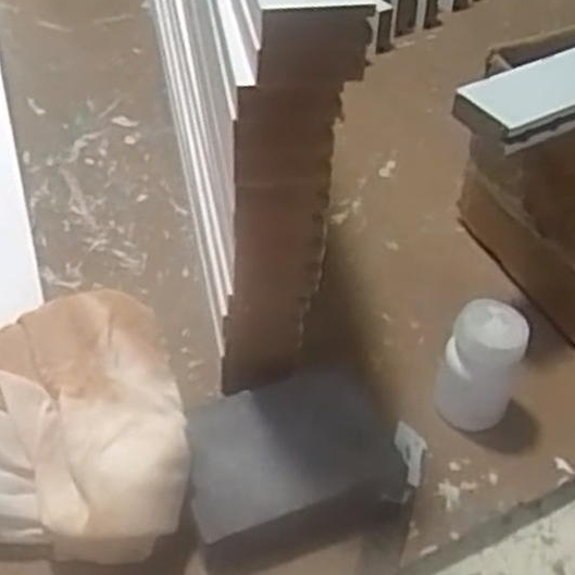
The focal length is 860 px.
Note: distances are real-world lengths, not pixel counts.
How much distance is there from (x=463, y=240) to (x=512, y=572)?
22.0 centimetres

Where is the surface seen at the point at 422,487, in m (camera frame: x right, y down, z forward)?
(0.065, 0.096, 0.423)

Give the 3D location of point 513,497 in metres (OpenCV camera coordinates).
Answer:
(0.108, 0.100, 0.419)

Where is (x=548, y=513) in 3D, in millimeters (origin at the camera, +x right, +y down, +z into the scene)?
(128, 110, 429)

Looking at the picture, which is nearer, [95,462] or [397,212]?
[95,462]

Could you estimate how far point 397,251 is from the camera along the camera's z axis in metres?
0.545

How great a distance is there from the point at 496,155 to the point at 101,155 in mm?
281

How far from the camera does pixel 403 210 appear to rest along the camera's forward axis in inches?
22.61

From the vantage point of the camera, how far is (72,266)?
521mm

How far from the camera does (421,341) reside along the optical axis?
0.489 meters

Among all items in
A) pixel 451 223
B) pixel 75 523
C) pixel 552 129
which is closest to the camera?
pixel 75 523

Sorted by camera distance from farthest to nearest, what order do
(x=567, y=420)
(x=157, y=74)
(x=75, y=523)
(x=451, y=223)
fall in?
(x=157, y=74) > (x=451, y=223) > (x=567, y=420) > (x=75, y=523)

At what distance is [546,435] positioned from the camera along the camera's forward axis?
17.79 inches

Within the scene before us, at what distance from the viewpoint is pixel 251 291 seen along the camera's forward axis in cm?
39.5

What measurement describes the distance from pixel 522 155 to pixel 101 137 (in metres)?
0.311

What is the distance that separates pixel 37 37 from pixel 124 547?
52.3cm

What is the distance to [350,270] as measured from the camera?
535 millimetres

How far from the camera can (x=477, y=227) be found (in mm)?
547

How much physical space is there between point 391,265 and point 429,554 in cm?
19.1

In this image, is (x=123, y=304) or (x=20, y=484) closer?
(x=20, y=484)

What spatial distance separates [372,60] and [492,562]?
1.458ft

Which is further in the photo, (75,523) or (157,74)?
(157,74)

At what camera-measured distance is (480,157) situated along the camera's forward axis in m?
0.506
